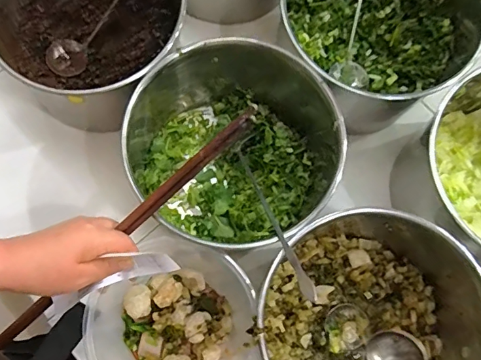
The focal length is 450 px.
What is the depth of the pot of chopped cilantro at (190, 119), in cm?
49.8
